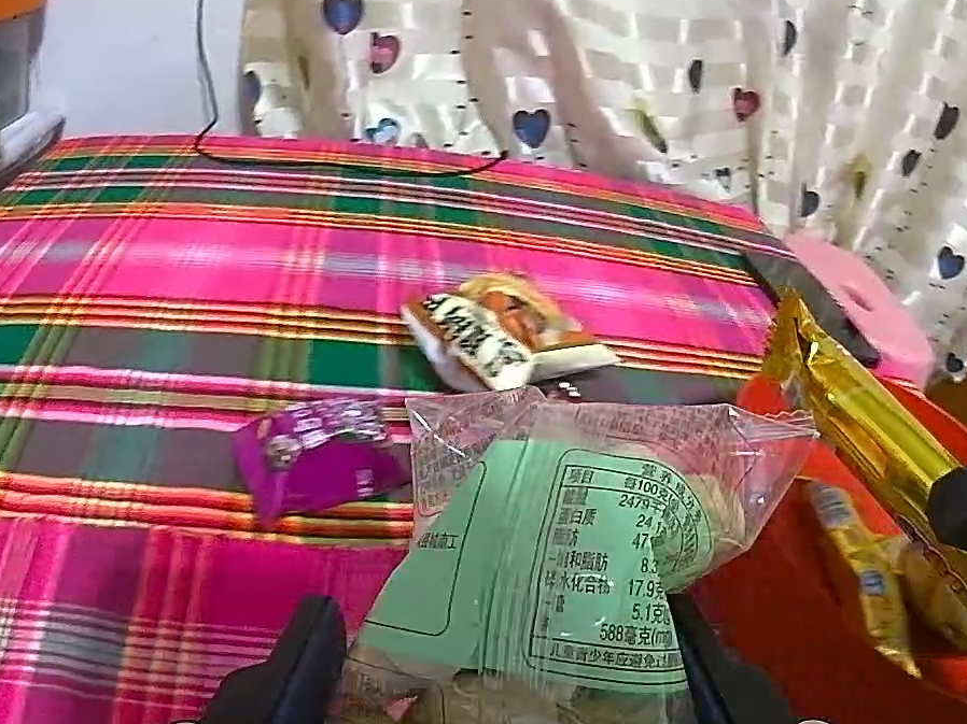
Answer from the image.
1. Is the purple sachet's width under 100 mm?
yes
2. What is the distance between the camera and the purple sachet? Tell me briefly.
About 239 mm from the camera.
